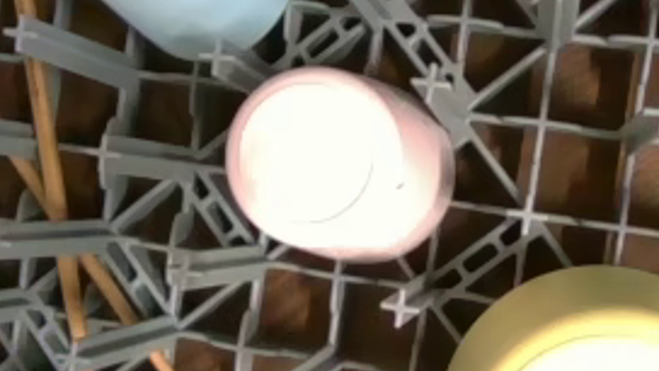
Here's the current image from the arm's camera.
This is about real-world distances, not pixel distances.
[INFO] the spot at (556, 100) / the spot at (250, 229) distance: 0.145 meters
[INFO] distance from the spot at (102, 345) to the spot at (270, 275): 0.081 meters
[INFO] 3D distance between the spot at (444, 316) and the spot at (178, 236): 0.124 meters
[INFO] camera depth of the spot at (102, 345): 0.319 meters
